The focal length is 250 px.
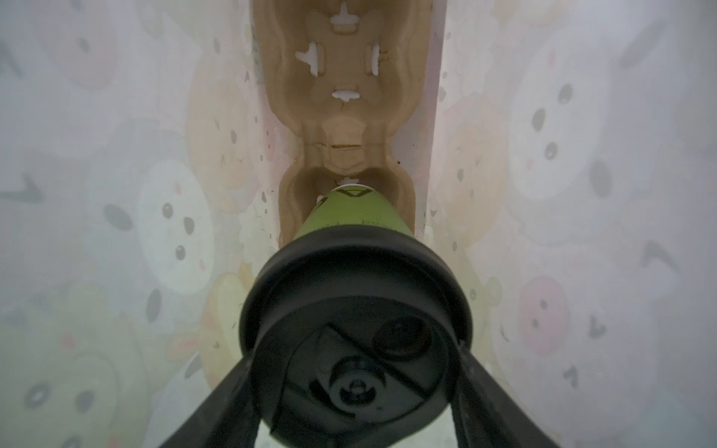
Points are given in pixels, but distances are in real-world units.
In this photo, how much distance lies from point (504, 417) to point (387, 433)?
1.64 inches

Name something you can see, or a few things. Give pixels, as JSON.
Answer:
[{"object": "pulp cup tray", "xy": [341, 70]}, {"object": "cartoon-animal gift bag", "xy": [116, 162]}, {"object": "takeout coffee", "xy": [351, 213]}]

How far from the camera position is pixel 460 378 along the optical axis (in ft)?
0.241

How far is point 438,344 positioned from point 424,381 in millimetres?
13

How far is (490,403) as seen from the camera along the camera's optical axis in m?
0.062

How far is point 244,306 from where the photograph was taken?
76 millimetres

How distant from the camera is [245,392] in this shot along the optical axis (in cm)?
6.9

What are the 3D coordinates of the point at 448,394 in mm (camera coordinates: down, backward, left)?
(48, -72, -27)

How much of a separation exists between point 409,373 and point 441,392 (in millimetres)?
12

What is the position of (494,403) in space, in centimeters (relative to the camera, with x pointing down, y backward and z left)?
(4.3, -6.1, -3.4)

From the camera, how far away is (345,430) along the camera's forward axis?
0.084m

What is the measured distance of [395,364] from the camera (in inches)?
3.00

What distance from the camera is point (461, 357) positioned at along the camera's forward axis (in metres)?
0.073

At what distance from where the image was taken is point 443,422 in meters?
0.080
